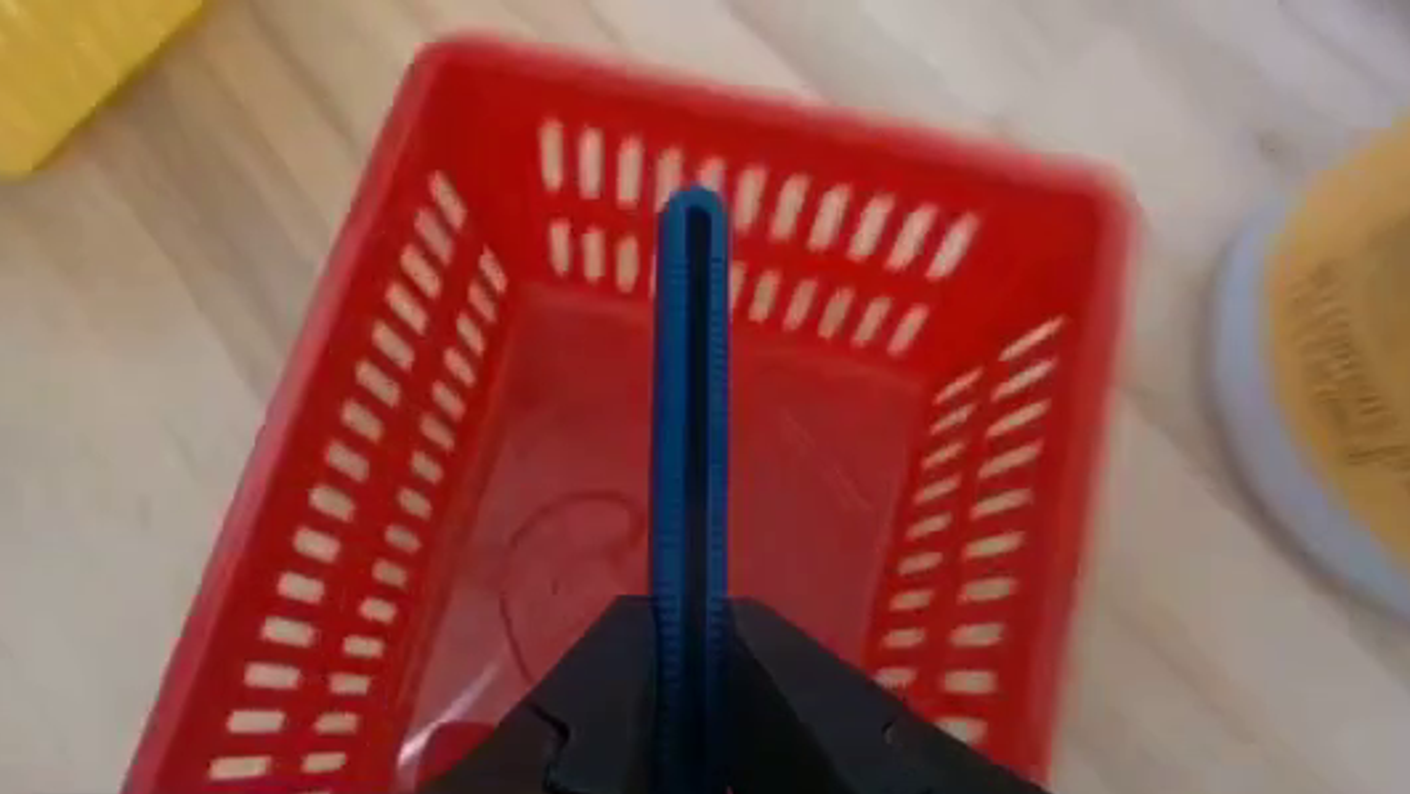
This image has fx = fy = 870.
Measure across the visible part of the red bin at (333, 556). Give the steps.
True span ≈ 11.4 cm
Opposite edges: (270, 411), (1082, 546)
Apparent span = √((1082 - 270)² + (546 - 411)²) = 823 px
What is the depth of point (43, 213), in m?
0.199
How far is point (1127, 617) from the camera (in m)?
0.166
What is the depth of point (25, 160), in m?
0.194
